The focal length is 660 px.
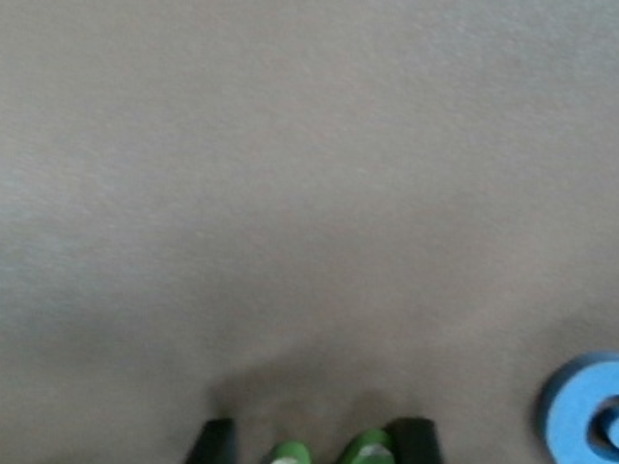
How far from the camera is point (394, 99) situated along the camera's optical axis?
147 millimetres

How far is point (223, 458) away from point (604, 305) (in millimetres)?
94

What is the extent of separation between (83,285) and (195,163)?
0.040m

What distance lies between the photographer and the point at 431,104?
14.6 centimetres

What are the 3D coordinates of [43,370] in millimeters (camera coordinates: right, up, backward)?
(-64, -34, -165)

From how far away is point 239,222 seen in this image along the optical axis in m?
0.155

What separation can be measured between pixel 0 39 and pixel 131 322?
72 mm

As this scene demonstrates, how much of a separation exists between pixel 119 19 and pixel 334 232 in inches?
2.71

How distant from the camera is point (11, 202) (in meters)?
0.160

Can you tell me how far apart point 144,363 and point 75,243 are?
0.033 m

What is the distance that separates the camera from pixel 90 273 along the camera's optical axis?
0.160 m

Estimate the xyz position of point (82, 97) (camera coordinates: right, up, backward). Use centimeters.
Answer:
(-5.2, 3.1, -15.4)

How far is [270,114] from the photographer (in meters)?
0.151

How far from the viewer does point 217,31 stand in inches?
5.86

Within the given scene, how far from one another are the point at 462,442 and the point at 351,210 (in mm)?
63

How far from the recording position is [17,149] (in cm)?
15.8

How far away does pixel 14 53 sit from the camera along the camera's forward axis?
155 mm

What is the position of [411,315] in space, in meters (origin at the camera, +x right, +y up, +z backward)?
(0.024, -0.020, -0.154)
